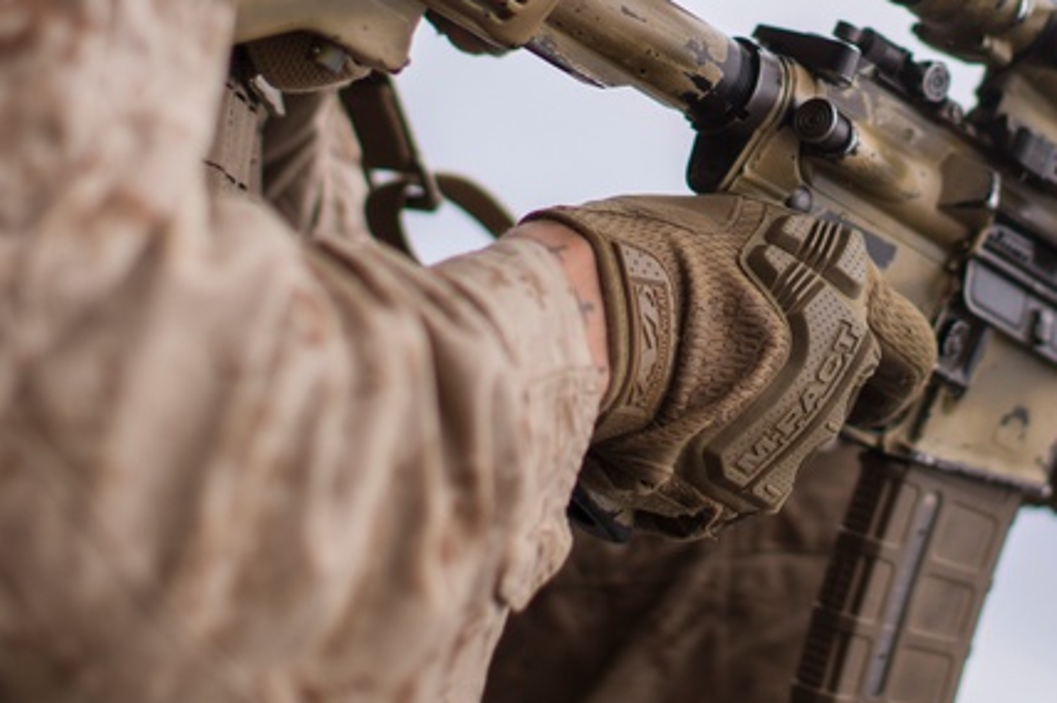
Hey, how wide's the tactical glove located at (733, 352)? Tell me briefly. Looks like 11.9 cm.
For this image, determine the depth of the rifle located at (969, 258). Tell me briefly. The rifle located at (969, 258) sits about 115.1 cm away.
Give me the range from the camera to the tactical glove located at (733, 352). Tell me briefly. Approximately 84.2 cm.
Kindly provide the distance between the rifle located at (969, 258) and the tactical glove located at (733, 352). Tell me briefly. I get 32.2 cm.
